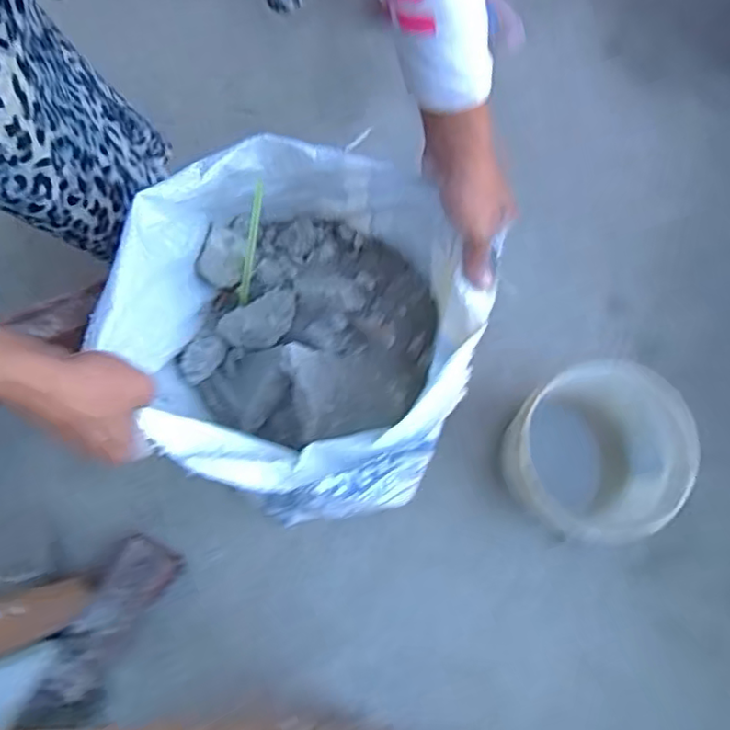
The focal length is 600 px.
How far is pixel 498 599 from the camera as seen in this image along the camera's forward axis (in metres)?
0.856

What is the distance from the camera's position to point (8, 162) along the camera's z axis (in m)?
0.469

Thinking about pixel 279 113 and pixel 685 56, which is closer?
pixel 279 113

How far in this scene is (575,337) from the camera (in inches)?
36.87

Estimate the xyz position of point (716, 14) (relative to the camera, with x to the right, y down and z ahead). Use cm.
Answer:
(70.6, -70.4, 121.1)

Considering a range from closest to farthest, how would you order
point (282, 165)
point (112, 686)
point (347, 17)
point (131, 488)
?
point (282, 165), point (112, 686), point (131, 488), point (347, 17)

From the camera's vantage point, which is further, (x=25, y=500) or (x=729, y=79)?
(x=729, y=79)

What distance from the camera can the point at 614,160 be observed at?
1082 mm

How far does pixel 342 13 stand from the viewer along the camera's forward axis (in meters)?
0.998

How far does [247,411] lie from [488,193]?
337mm

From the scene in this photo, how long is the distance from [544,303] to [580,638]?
0.499 metres

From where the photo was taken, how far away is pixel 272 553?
887 millimetres

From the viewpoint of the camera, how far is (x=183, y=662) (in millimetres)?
825

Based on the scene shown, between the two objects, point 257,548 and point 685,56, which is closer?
point 257,548

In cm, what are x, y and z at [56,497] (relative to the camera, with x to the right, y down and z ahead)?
(-43.6, 18.8, 85.3)

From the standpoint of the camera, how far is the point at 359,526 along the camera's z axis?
0.902 meters

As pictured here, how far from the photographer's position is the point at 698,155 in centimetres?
103.8

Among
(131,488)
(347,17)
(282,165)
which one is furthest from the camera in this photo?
(347,17)

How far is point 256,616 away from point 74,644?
236mm

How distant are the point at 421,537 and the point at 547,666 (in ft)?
0.790

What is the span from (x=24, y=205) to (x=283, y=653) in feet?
2.149

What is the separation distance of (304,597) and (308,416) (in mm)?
410

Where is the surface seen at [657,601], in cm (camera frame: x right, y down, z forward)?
(41.6, 33.6, 85.6)
